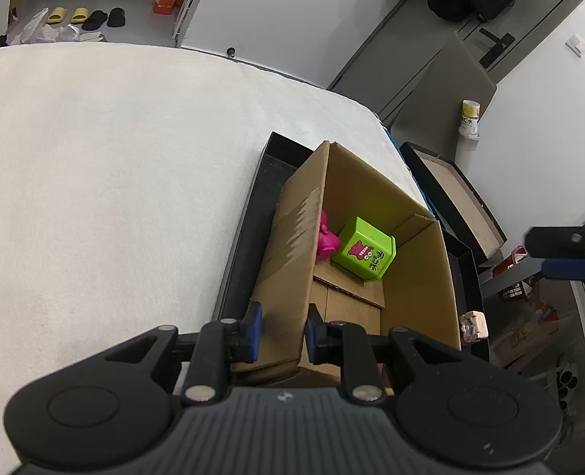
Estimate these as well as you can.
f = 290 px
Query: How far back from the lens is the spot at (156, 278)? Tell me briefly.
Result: Somewhere near 21.2 centimetres.
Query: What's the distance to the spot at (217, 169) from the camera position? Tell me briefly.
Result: That's 30.6 centimetres.
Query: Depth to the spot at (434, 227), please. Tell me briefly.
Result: Maybe 28.8 centimetres.
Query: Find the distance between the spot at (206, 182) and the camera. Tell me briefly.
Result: It's roughly 28.9 centimetres from the lens.
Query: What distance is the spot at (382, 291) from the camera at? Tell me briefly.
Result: Approximately 31.4 centimetres.
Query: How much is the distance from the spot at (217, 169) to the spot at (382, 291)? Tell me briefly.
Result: It's about 23.2 centimetres.
